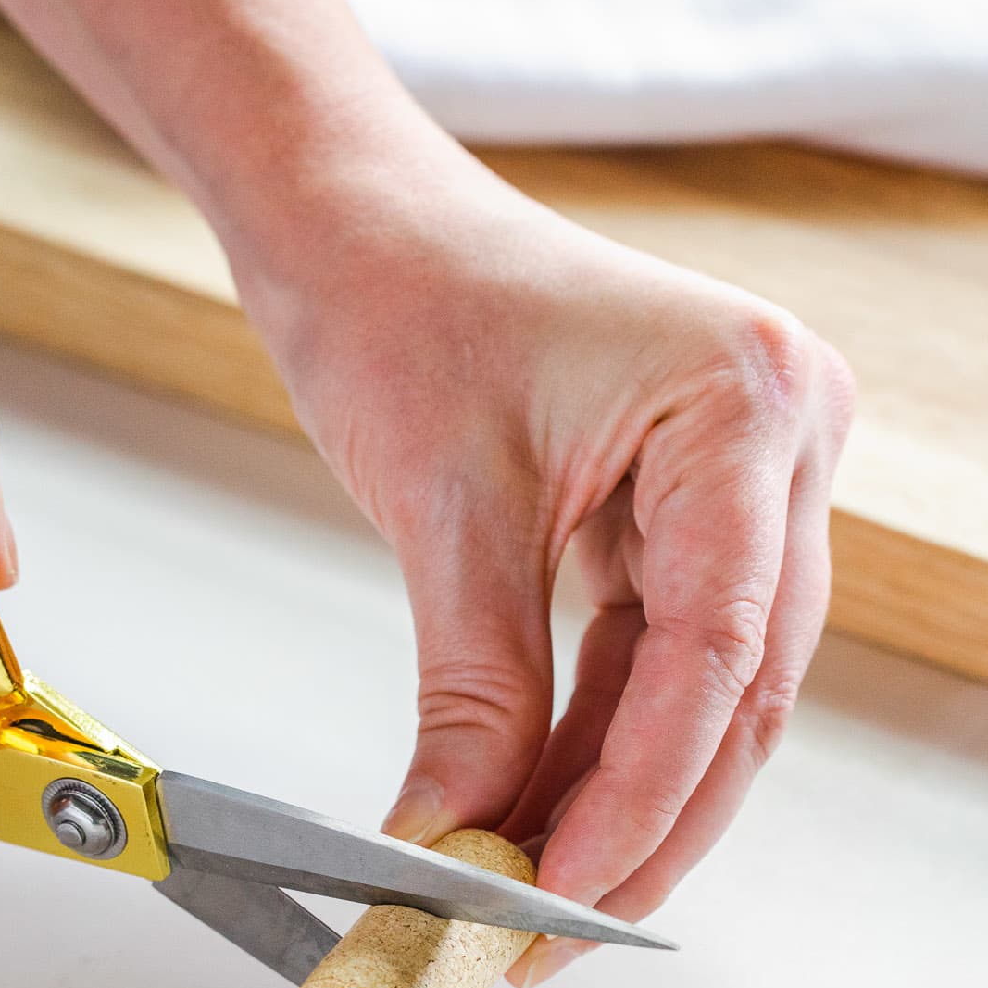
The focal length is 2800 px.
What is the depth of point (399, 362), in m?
0.477
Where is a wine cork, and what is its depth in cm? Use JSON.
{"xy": [404, 978], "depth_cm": 40.4}
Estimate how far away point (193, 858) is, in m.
0.434
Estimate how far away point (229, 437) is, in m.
0.587
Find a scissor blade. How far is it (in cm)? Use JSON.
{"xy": [362, 862], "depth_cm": 41.6}
